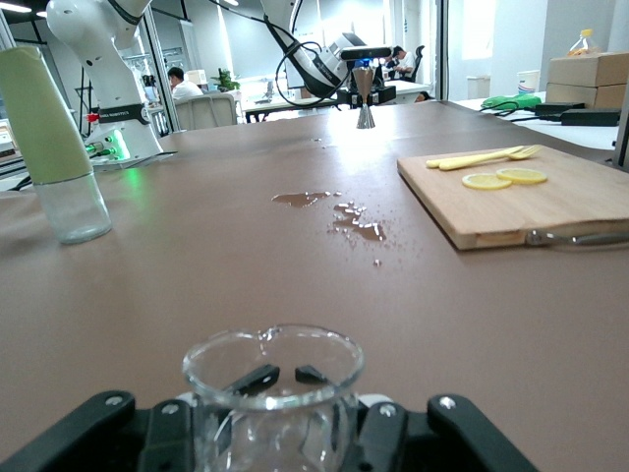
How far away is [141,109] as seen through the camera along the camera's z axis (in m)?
1.013

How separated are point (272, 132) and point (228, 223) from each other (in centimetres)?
87.3

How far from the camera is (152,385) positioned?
0.239m

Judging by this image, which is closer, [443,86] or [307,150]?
[307,150]

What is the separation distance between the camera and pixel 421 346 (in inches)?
9.57

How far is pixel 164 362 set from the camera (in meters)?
0.259

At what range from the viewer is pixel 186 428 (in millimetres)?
106

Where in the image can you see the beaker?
(273,378)

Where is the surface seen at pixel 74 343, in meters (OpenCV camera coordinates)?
(-0.188, 0.082, 0.292)

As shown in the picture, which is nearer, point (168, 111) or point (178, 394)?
point (178, 394)

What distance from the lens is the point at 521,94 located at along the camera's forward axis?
1.380m

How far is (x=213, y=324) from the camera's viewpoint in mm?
294

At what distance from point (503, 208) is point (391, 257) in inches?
5.32

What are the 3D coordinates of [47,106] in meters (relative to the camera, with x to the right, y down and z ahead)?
(-0.322, -0.157, 0.451)

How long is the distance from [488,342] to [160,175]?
791mm

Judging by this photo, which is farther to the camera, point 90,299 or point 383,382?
point 90,299

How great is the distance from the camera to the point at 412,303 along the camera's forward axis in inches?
11.33

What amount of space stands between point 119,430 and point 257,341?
0.442 feet
